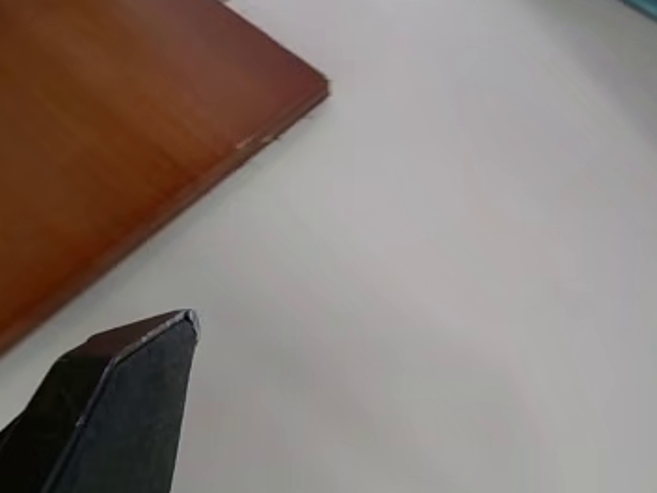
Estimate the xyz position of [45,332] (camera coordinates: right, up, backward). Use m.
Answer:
(-0.085, -0.026, -0.228)

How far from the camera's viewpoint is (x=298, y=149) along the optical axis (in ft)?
0.887

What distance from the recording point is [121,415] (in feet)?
0.250

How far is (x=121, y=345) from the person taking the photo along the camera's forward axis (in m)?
0.082

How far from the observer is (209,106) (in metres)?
0.267

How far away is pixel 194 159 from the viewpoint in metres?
0.255

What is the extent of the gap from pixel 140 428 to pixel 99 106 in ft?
0.675

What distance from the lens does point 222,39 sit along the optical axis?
0.285 metres

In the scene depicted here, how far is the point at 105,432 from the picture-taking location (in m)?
0.072

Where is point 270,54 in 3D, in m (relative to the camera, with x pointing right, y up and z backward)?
(-0.021, 0.071, -0.280)

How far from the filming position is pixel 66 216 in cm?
23.9

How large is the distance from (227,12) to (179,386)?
0.225 m

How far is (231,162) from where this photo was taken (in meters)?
0.258

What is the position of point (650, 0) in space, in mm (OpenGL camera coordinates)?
(130, 99, -292)

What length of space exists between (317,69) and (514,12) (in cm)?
10.1
